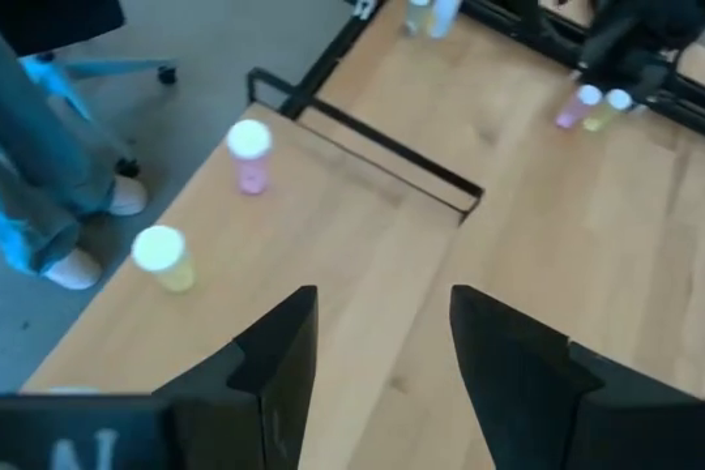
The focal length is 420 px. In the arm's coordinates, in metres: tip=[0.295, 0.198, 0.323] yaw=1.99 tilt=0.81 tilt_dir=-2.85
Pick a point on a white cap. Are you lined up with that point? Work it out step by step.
White cap: at (248, 137)
Where the gripper would land if lowered straight down: (317, 376)
Gap right in the image ≈ -0.052 m
Gap up in the image ≈ 0.137 m
Image right, in the arm's axes = (cos(yaw), sin(yaw)) = (cos(1.99), sin(1.99)) = (-0.407, 0.913)
Image up, in the arm's axes = (-sin(yaw), cos(yaw)) = (-0.913, -0.407)
Move = gap right × image right + gap up × image up = -0.052 × (-0.407, 0.913) + 0.137 × (-0.913, -0.407) = (-0.104, -0.103) m
Target = tip + move = (0.295, 0.198) + (-0.104, -0.103) = (0.191, 0.095) m
Distance to move = √((-0.104)² + (-0.103)²) = 0.146 m
Lined up (within 0.02 m)? 0.146 ≥ 0.02, so no
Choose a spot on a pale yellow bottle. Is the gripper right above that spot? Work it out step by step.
Pale yellow bottle: at (161, 255)
Where the gripper would land if lowered straight down: (317, 376)
Gap right in the image ≈ -0.092 m
Gap up in the image ≈ 0.055 m
Image right, in the arm's axes = (cos(yaw), sin(yaw)) = (cos(1.99), sin(1.99)) = (-0.407, 0.913)
Image up, in the arm's axes = (-sin(yaw), cos(yaw)) = (-0.913, -0.407)
Move = gap right × image right + gap up × image up = -0.092 × (-0.407, 0.913) + 0.055 × (-0.913, -0.407) = (-0.013, -0.106) m
Target = tip + move = (0.295, 0.198) + (-0.013, -0.106) = (0.282, 0.092) m
Distance to move = √((-0.013)² + (-0.106)²) = 0.107 m
Lined up (within 0.02 m)? 0.107 ≥ 0.02, so no
